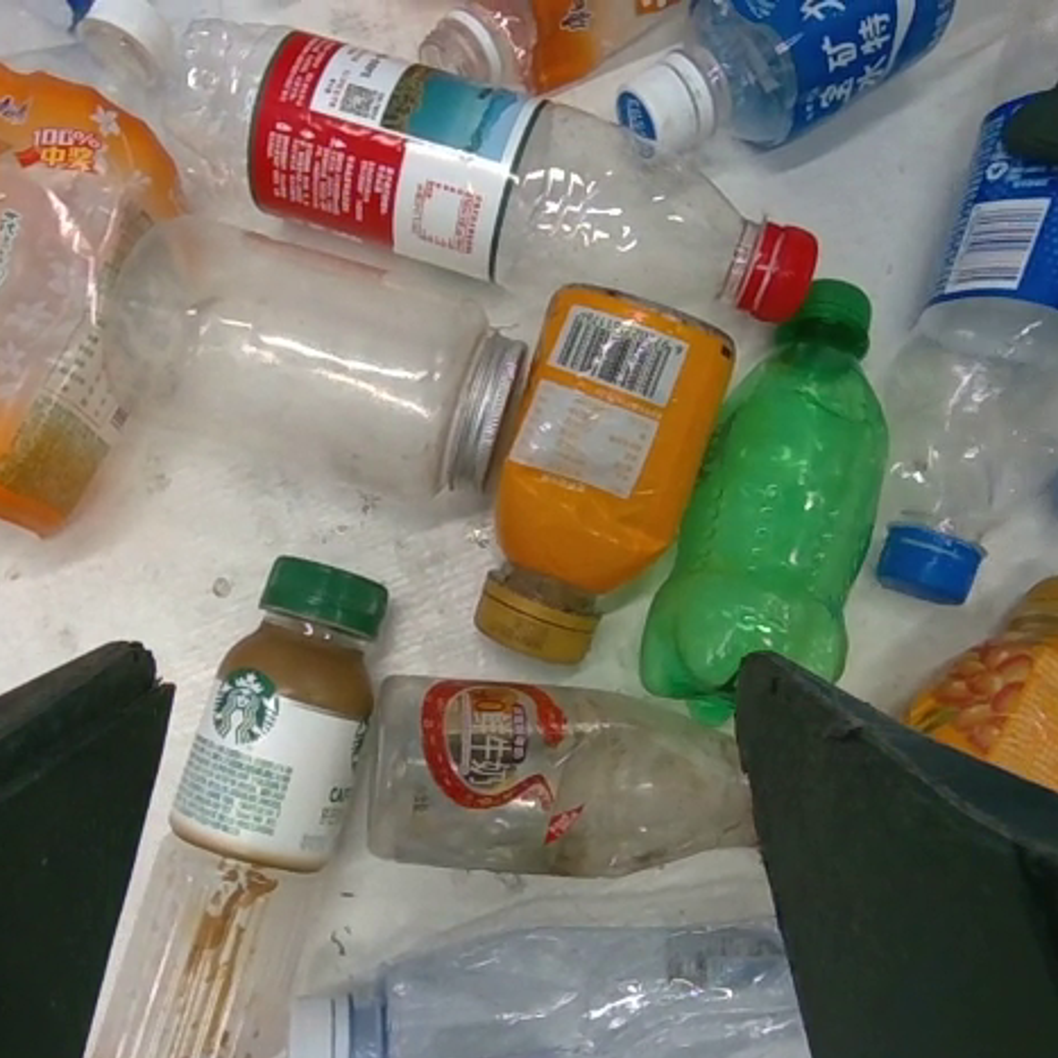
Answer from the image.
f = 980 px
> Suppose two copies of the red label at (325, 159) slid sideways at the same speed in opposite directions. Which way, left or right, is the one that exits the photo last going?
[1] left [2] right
[2] right
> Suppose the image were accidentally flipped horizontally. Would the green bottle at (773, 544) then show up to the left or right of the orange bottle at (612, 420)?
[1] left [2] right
[1] left
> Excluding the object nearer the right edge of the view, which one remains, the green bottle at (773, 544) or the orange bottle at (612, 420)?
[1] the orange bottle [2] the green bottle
[1] the orange bottle
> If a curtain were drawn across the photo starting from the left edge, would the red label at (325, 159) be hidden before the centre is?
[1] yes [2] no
[1] yes
